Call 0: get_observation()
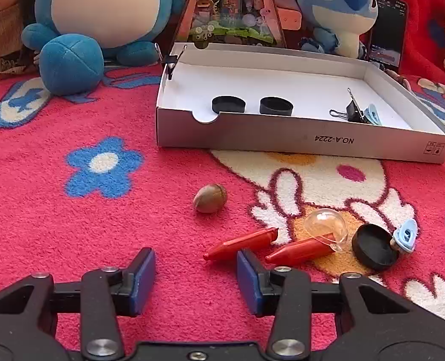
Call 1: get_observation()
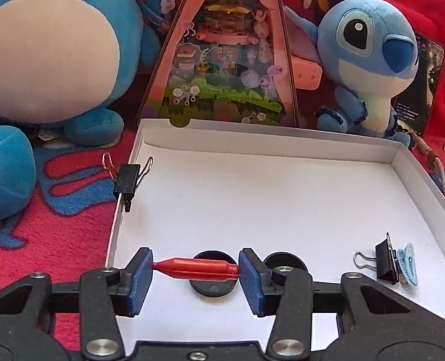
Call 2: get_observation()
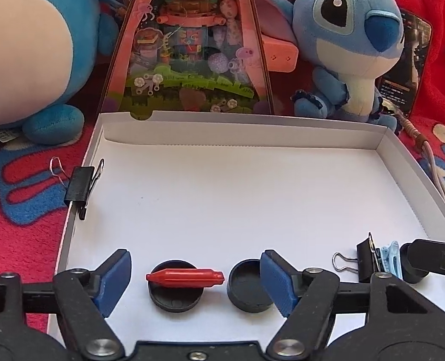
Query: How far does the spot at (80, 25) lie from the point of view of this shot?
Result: The camera is 23.2 cm from the spot at (80, 25).
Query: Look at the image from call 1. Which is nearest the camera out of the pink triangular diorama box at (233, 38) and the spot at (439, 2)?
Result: The pink triangular diorama box at (233, 38), I think.
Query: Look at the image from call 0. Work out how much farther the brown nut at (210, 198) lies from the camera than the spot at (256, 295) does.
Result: Roughly 9.6 cm.
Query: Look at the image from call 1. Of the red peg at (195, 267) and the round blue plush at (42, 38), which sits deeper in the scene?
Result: The round blue plush lies farther out.
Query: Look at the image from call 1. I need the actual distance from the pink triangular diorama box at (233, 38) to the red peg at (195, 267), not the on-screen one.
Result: roughly 24.4 cm
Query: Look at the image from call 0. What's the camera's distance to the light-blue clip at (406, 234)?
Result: It's roughly 19.2 cm from the lens.
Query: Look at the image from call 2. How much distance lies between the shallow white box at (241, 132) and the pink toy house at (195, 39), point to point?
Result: Roughly 10.1 cm in a straight line.
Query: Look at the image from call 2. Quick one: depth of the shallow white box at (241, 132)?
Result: It's about 29.9 cm away.
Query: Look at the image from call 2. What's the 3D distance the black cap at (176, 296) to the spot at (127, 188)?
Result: About 10.2 cm apart.
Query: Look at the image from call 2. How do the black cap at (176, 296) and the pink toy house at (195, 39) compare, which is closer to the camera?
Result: I'd say the black cap.
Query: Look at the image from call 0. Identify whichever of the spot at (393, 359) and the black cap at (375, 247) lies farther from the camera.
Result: The black cap at (375, 247) is more distant.
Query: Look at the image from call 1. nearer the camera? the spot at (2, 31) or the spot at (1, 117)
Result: That's the spot at (2, 31).
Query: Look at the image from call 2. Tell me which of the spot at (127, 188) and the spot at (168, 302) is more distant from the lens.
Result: It's the spot at (127, 188).
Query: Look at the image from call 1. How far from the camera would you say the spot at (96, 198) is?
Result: I'd say 25.1 cm.
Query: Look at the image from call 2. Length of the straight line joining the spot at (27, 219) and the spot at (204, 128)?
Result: The distance is about 17.4 cm.
